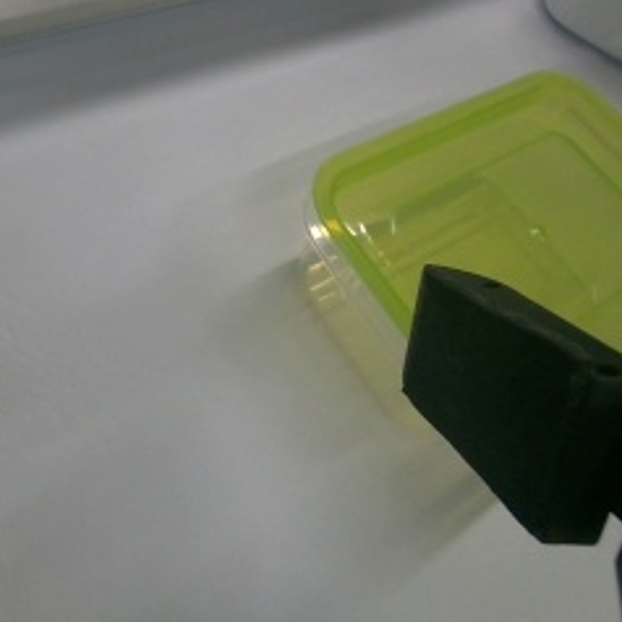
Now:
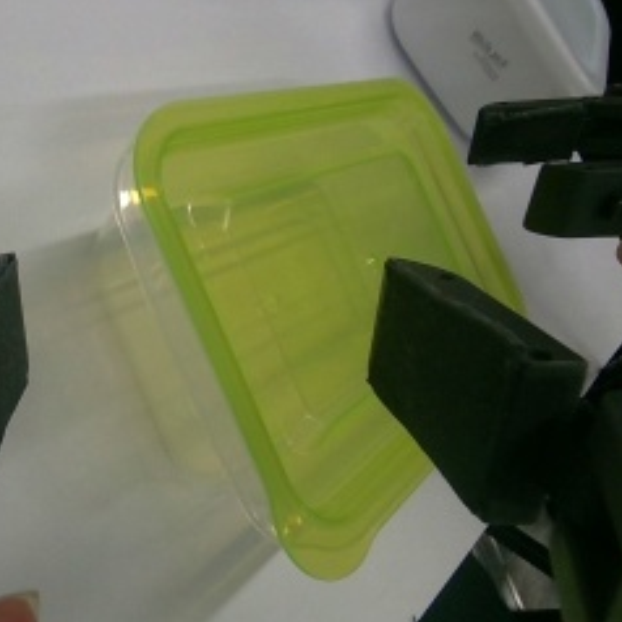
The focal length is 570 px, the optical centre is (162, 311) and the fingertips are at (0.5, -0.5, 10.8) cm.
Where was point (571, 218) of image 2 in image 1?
out of view
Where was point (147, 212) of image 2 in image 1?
[332, 235]
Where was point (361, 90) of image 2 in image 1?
[505, 91]
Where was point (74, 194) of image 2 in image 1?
[277, 233]
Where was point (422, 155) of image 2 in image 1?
[585, 128]
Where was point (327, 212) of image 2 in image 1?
[503, 200]
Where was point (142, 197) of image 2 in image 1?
[326, 225]
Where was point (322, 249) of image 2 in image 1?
[503, 232]
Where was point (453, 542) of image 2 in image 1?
out of view
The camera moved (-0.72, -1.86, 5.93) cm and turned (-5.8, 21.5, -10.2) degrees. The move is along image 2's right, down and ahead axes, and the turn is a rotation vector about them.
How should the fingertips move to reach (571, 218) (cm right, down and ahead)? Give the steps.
Match in image 1: out of view, so can't triangulate
Estimated depth ≈ 18.4 cm
Right of the camera ≈ 13.4 cm
Down from the camera ≈ -3.1 cm
From the fingertips = (right, down, depth) − fingertips = (13.4, -3.1, 18.4) − (0.5, -0.5, 10.8) = (12.9, -2.6, 7.6) cm
Between the fingers? no
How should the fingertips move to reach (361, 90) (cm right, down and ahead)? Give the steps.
Match in image 1: (505, 91)
Lens distortion: small
With the camera's turn undone = (505, 91) rotated by (5.8, -21.5, 10.2) degrees = (299, 100)
Shift in x = 299 − 361 = -62 px
Pixels from centre = 299 − 162 = 137 px
Depth = (focal length × move right − pixels from centre × move ahead) / shift = (570 × (-0.72) − 137 × 5.93) / (-62) = (-410.4 − 812.41) / (-62) = -1222.81 / (-62) = 19.7 cm
Right of the camera = (x − centre x) × depth / focal length = (361 − 162) × 19.7 / 570 = 6.9 cm
Down from the camera = (y − centre y) × depth / focal length = (90 − 311) × 19.7 / 570 = -7.6 cm
From the fingertips = (right, down, depth) − fingertips = (6.9, -7.6, 19.7) − (0.5, -0.5, 10.8) = (6.4, -7.1, 8.9) cm
Between the fingers? no
